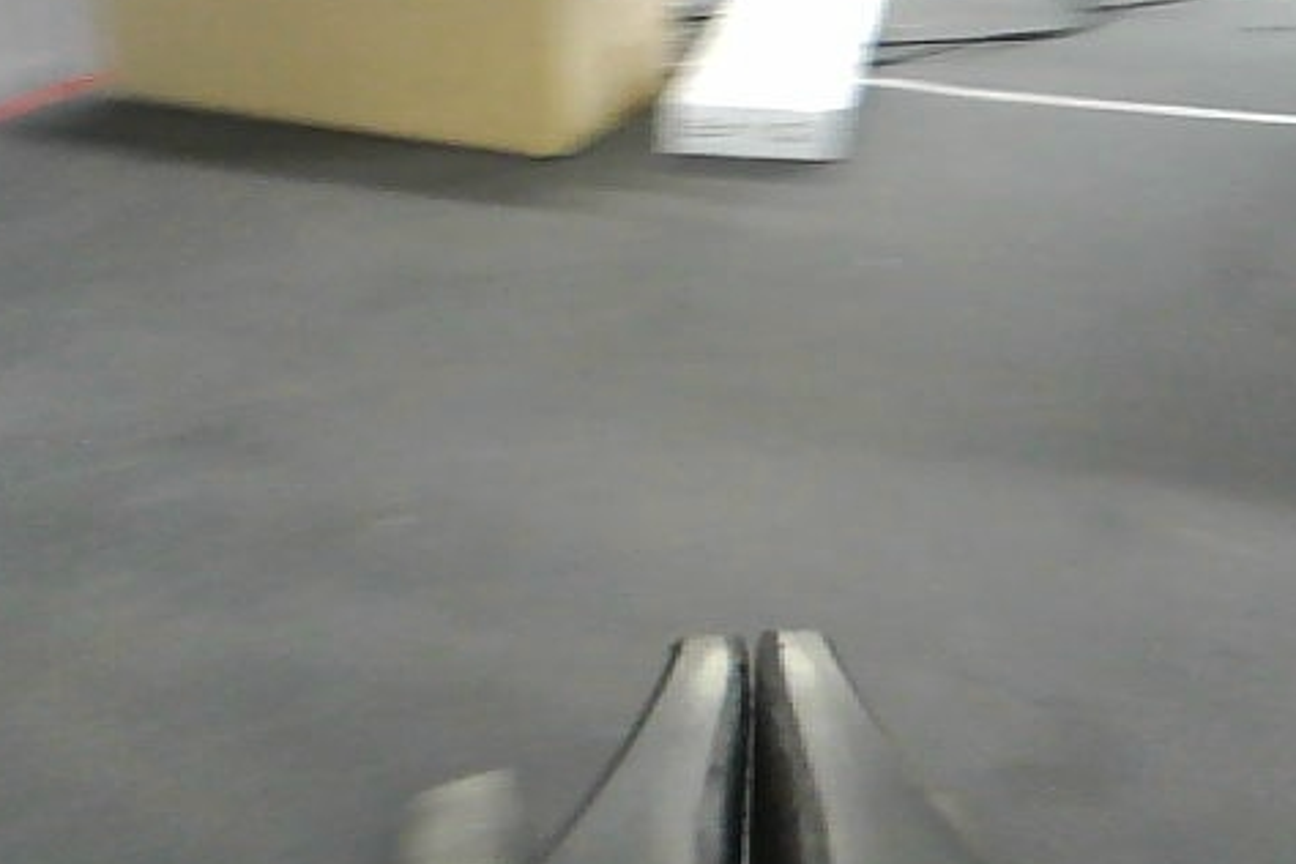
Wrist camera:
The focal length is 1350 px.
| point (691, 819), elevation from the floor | 28 centimeters |
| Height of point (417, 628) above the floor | 0 centimeters |
